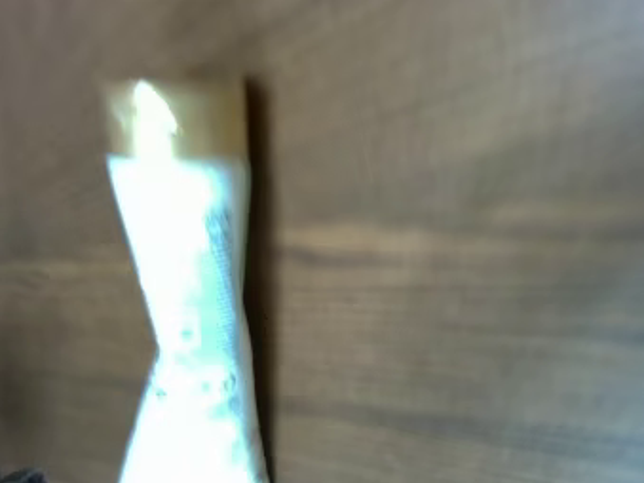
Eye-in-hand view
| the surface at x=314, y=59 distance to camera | 21.2 cm. |
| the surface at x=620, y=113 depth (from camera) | 15.8 cm. |
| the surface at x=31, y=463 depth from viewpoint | 45.3 cm. |
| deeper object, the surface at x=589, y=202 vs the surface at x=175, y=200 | The surface at x=175, y=200. |
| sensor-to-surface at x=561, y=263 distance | 17.8 cm. |
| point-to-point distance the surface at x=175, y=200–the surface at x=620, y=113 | 13.7 cm. |
